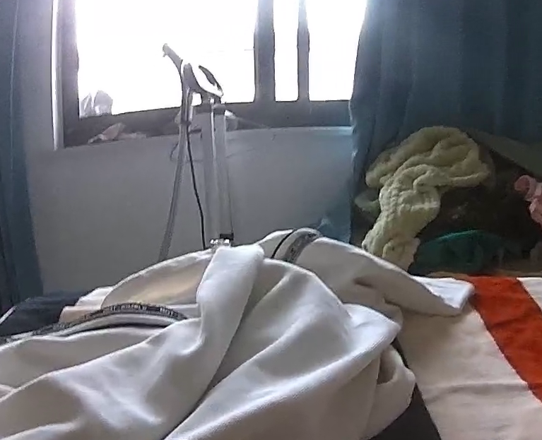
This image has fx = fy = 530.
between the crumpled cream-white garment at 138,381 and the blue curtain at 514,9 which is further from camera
blue curtain
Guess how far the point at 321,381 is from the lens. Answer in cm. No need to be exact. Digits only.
36
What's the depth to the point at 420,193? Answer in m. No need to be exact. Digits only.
1.46
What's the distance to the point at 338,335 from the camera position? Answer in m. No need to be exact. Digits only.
0.44
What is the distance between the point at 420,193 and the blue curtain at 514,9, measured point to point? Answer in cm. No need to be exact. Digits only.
89
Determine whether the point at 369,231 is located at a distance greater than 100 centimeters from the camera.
Yep
